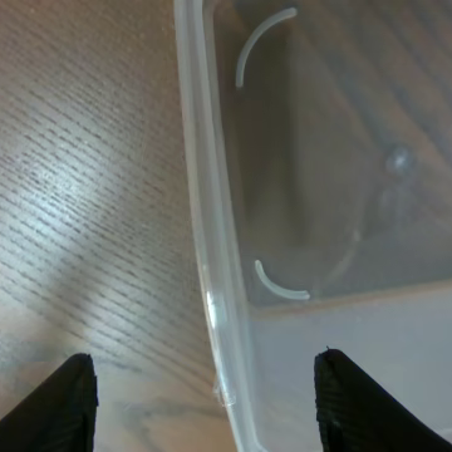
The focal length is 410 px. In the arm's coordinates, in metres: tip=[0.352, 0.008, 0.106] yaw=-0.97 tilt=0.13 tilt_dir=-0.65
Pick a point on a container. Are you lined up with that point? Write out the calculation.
Container: at (404, 157)
Going straight down, the gripper lands at: (194, 199)
Error right in the image ≈ 0.105 m
Error up in the image ≈ 0.020 m
Image right, in the arm's axes = (cos(yaw), sin(yaw)) = (cos(-0.97), sin(-0.97)) = (0.565, -0.825)
Image up, in the arm's axes = (-sin(yaw), cos(yaw)) = (0.825, 0.565)
Move = error right * image right + error up * image up = 0.105 * (0.565, -0.825) + 0.020 * (0.825, 0.565) = (0.076, -0.075) m
Goal = tip + move = (0.352, 0.008) + (0.076, -0.075) = (0.428, -0.067) m
Length of the move = sqrt(0.076^2 + (-0.075)^2) = 0.107 m
Lined up (within 0.02 m)? 0.107 >= 0.02, so no
